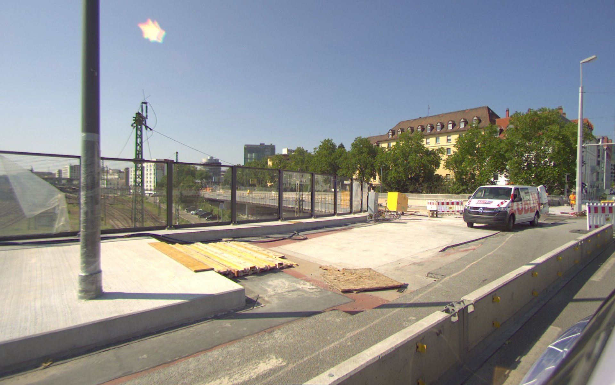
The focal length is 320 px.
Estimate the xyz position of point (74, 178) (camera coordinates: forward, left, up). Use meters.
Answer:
(7.45, 5.36, 0.23)

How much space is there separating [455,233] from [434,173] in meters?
66.9

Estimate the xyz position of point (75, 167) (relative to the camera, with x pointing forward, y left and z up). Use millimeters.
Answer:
(7426, 5335, 482)

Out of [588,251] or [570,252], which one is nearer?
[570,252]

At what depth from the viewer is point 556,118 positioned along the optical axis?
53.4 meters

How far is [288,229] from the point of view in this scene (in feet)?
35.6

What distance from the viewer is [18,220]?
679 cm

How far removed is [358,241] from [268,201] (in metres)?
52.2

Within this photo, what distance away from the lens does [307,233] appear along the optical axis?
416 inches

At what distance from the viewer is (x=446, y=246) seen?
9.33m

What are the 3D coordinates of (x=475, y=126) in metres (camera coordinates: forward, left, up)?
(66.58, -35.95, 12.61)

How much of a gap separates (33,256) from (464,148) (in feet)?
233

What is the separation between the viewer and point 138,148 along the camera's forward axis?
61.5 feet

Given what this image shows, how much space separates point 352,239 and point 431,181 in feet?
221

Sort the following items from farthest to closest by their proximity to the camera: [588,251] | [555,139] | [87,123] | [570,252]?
[555,139] > [588,251] > [570,252] > [87,123]

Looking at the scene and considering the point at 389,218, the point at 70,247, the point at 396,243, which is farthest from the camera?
the point at 389,218

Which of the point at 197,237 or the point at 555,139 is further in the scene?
the point at 555,139

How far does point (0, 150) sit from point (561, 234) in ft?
54.2

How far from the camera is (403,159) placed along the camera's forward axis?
7234 cm

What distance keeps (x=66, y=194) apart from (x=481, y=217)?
14778mm

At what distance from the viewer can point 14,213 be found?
6735mm

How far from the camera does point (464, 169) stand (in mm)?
64037

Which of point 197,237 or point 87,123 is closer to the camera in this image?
point 87,123
